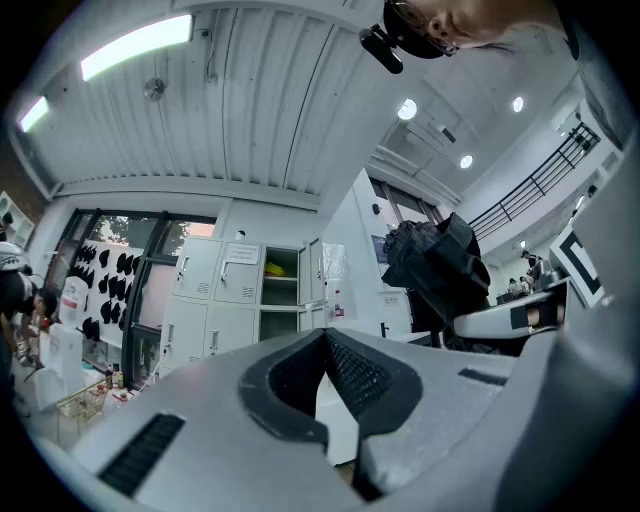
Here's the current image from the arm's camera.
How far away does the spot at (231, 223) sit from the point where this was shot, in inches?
61.5 in
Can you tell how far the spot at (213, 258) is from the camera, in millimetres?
919 mm
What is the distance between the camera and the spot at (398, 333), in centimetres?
160.6 cm
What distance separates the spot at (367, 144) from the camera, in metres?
1.209 m
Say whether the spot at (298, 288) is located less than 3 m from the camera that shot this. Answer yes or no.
Yes
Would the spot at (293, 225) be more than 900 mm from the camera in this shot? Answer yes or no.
Yes
